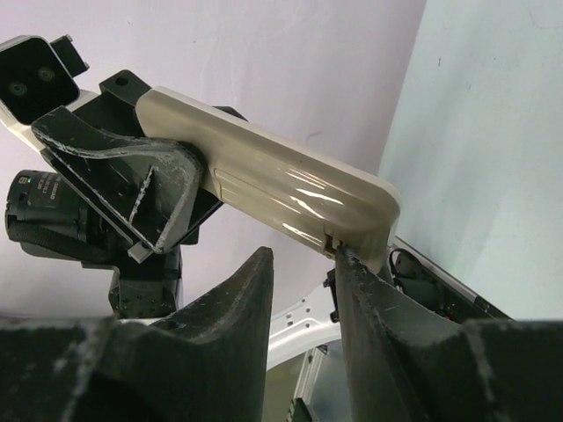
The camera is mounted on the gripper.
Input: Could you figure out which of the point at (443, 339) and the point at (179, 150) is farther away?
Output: point at (179, 150)
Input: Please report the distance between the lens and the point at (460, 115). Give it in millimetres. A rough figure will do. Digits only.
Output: 496
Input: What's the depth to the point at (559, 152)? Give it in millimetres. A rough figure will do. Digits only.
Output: 355
